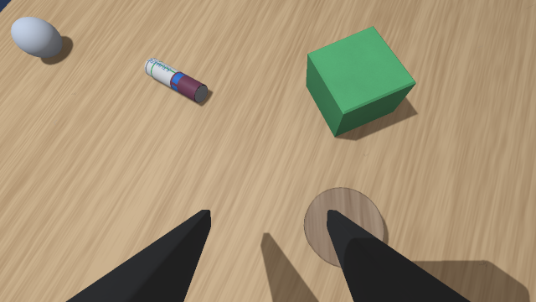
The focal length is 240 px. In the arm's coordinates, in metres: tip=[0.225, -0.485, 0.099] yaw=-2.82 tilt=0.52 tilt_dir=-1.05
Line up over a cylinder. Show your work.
Cylinder: pixel (347, 206)
Spot straight below the gripper: (278, 222)
Gap right in the picture ≈ 0.049 m
Gap up in the picture ≈ 0.009 m
Picture right, in the arm's axes = (cos(yaw), sin(yaw)) = (cos(-2.82), sin(-2.82)) = (-0.949, -0.316)
Picture up, in the arm's axes = (-sin(yaw), cos(yaw)) = (0.316, -0.949)
Move = gap right × picture right + gap up × picture up = 0.049 × (-0.949, -0.316) + 0.009 × (0.316, -0.949) = (-0.044, -0.024) m
New position = tip + move = (0.225, -0.485) + (-0.044, -0.024) = (0.181, -0.509) m
Length of the move = √((-0.044)² + (-0.024)²) = 0.050 m
Lined up before the move (within 0.02 m)? 0.050 ≥ 0.02, so no
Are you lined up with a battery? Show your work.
Battery: pixel (176, 80)
Spot straight below the gripper: (278, 222)
Gap right in the picture ≈ -0.091 m
Gap up in the picture ≈ 0.124 m
Picture right, in the arm's axes = (cos(yaw), sin(yaw)) = (cos(-2.82), sin(-2.82)) = (-0.949, -0.316)
Picture up, in the arm's axes = (-sin(yaw), cos(yaw)) = (0.316, -0.949)
Move = gap right × picture right + gap up × picture up = -0.091 × (-0.949, -0.316) + 0.124 × (0.316, -0.949) = (0.126, -0.089) m
New position = tip + move = (0.225, -0.485) + (0.126, -0.089) = (0.351, -0.574) m
Length of the move = √(0.126² + (-0.089)²) = 0.154 m
Lined up (within 0.02 m)? 0.154 ≥ 0.02, so no
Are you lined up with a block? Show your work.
Block: pixel (356, 80)
Spot straight below the gripper: (278, 222)
Gap right in the picture ≈ 0.059 m
Gap up in the picture ≈ 0.093 m
Picture right, in the arm's axes = (cos(yaw), sin(yaw)) = (cos(-2.82), sin(-2.82)) = (-0.949, -0.316)
Picture up, in the arm's axes = (-sin(yaw), cos(yaw)) = (0.316, -0.949)
Move = gap right × picture right + gap up × picture up = 0.059 × (-0.949, -0.316) + 0.093 × (0.316, -0.949) = (-0.027, -0.107) m
New position = tip + move = (0.225, -0.485) + (-0.027, -0.107) = (0.198, -0.592) m
Length of the move = √((-0.027)² + (-0.107)²) = 0.110 m
Lined up (within 0.02 m)? 0.110 ≥ 0.02, so no
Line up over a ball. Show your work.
Ball: pixel (36, 37)
Spot straight below the gripper: (278, 222)
Gap right in the picture ≈ -0.242 m
Gap up in the picture ≈ 0.179 m
Picture right, in the arm's axes = (cos(yaw), sin(yaw)) = (cos(-2.82), sin(-2.82)) = (-0.949, -0.316)
Picture up, in the arm's axes = (-sin(yaw), cos(yaw)) = (0.316, -0.949)
Move = gap right × picture right + gap up × picture up = -0.242 × (-0.949, -0.316) + 0.179 × (0.316, -0.949) = (0.286, -0.093) m
New position = tip + move = (0.225, -0.485) + (0.286, -0.093) = (0.511, -0.578) m
Length of the move = √(0.286² + (-0.093)²) = 0.301 m
Lined up before the move (within 0.02 m)? 0.301 ≥ 0.02, so no
